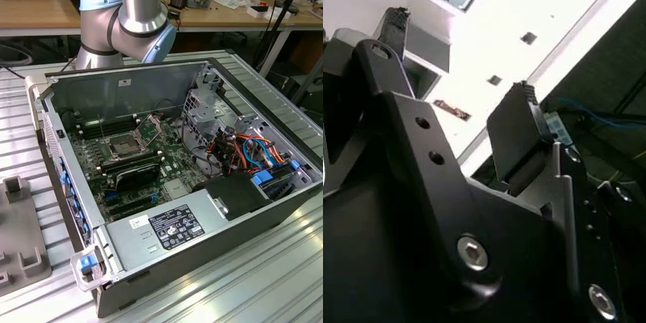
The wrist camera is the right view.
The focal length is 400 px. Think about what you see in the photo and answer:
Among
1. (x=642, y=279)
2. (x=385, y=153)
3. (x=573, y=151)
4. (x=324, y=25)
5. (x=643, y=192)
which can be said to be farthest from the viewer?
(x=643, y=192)

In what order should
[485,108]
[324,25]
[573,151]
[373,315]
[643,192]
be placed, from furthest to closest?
[643,192] → [485,108] → [324,25] → [573,151] → [373,315]

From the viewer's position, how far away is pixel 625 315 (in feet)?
0.275

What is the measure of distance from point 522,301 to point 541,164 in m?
0.061

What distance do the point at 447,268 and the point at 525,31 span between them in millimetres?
236

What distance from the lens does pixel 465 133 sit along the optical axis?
32.9cm

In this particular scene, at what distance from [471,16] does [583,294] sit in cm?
21.3

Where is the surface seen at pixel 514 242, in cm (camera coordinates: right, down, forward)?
(0.6, 1.8, 9.0)

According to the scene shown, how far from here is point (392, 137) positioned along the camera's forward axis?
8.5 centimetres

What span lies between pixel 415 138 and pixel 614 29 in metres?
1.163

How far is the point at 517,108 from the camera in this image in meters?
0.153

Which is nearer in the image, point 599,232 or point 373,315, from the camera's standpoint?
point 373,315

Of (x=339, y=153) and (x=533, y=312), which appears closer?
(x=533, y=312)

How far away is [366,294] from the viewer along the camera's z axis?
2.41 inches

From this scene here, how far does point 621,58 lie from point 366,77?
120.4 cm

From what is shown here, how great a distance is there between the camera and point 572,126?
4.369ft

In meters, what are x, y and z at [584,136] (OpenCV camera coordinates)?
(0.326, -0.084, 1.358)

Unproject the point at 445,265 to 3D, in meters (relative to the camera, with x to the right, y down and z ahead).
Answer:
(-0.006, 0.017, 0.066)

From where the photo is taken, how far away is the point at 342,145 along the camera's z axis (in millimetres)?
106

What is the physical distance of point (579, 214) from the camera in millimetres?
101

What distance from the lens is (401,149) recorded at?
8.1 centimetres

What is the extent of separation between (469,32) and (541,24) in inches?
1.95

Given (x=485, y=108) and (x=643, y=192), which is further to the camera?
(x=643, y=192)
